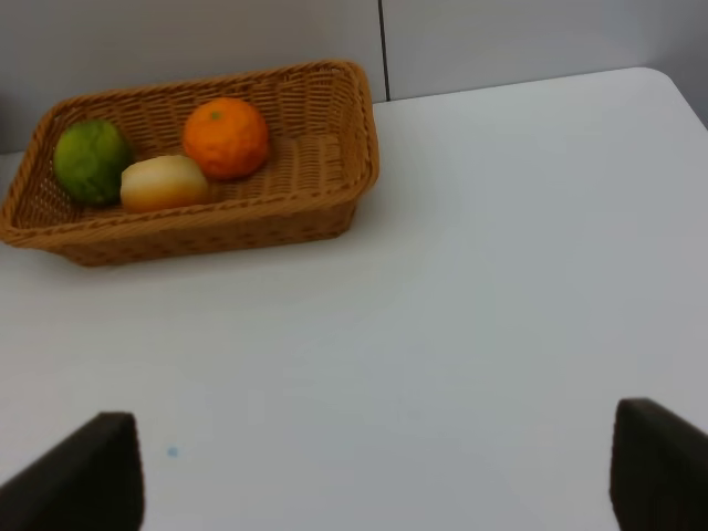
If I'm looking through this camera, how far away is pixel x=90, y=113?
A. 17 cm
B. 32 cm
C. 9 cm
D. 62 cm
Answer: D.
For this image, is pixel x=368, y=491 less than 17 cm away from the camera?
A. No
B. Yes
Answer: A.
For this image, determine the depth of pixel x=65, y=426.
A. 45 cm
B. 16 cm
C. 77 cm
D. 27 cm
Answer: A.
